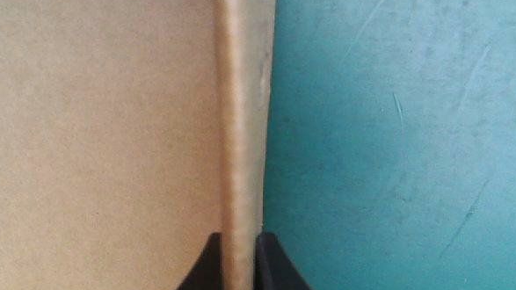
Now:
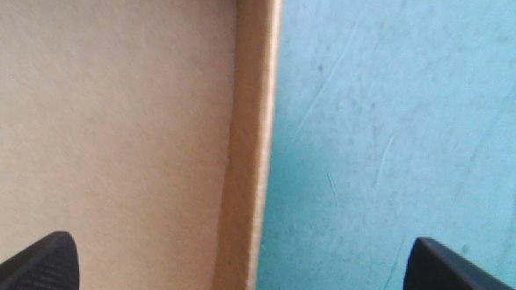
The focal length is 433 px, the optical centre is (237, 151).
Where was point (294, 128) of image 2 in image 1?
[353, 33]
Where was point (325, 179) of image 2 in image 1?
[389, 100]
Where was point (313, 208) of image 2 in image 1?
[370, 136]
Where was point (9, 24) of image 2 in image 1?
out of view
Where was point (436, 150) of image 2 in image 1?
out of view
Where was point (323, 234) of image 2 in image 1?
[380, 167]
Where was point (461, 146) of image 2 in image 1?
out of view
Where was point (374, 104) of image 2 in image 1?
[466, 0]
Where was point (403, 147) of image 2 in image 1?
[502, 61]
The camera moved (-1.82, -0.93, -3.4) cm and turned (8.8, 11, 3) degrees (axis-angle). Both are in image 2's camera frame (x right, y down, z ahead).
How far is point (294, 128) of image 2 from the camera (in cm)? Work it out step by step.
Same point in image 1: (353, 33)
Lens distortion: small
With the camera's turn undone = (353, 33) rotated by (-8.8, -11, -3) degrees = (261, 101)
Disparity in x = 261 − 294 = -33 px
Pixels from centre = 261 − 237 = 24 px
Depth = (focal length × move right − pixels from centre × move ahead) ÷ disparity = (433 × (-1.82) − 24 × (-3.4)) ÷ (-33) = (-788.06 − (-81.6)) ÷ (-33) = -706.46 ÷ (-33) = 21.4 cm
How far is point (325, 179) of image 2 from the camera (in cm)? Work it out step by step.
Same point in image 1: (389, 100)
Lens distortion: small
With the camera's turn undone = (389, 100) rotated by (-8.8, -11, -3) degrees = (299, 162)
Disparity in x = 299 − 325 = -26 px
Pixels from centre = 299 − 237 = 62 px
Depth = (focal length × move right − pixels from centre × move ahead) ÷ disparity = (433 × (-1.82) − 62 × (-3.4)) ÷ (-26) = (-788.06 − (-210.8)) ÷ (-26) = -577.26 ÷ (-26) = 22.2 cm
